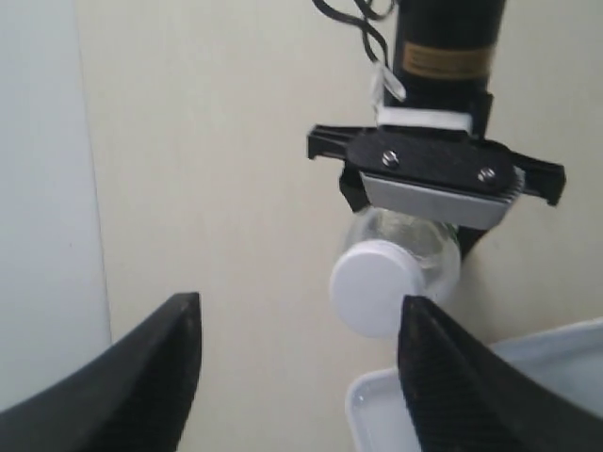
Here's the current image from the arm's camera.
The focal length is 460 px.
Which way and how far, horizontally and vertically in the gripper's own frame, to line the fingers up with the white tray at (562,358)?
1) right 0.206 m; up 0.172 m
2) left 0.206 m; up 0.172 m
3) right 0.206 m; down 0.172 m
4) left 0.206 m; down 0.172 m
3
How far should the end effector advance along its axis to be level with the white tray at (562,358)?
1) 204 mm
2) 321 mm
1
